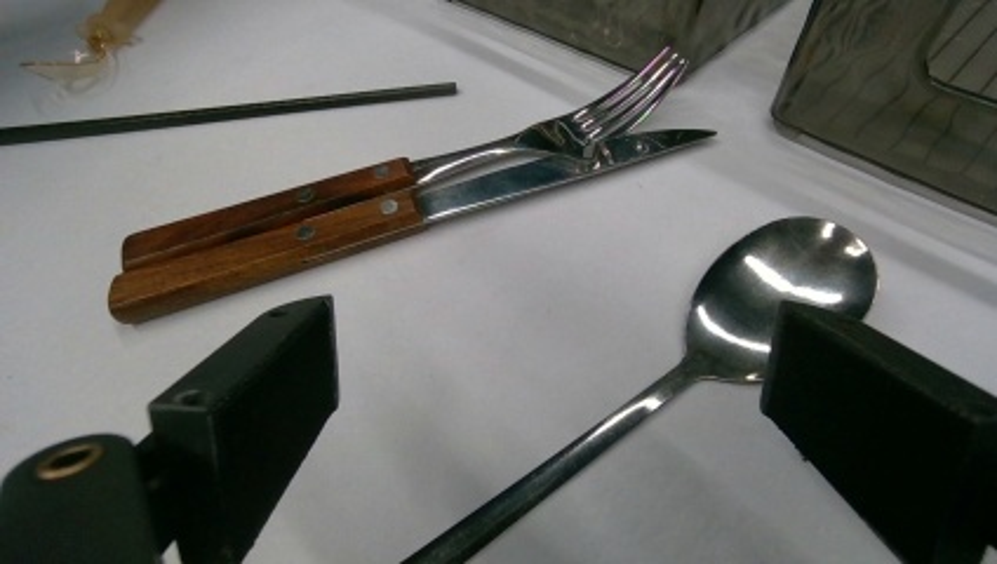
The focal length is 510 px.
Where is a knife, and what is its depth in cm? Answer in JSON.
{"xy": [161, 287], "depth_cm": 15.1}
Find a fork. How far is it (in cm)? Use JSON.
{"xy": [570, 135], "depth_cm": 18.5}
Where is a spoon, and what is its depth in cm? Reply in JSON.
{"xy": [800, 262], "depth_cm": 12.6}
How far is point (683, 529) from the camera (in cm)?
10.9
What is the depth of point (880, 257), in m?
0.147
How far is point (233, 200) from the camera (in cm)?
18.8
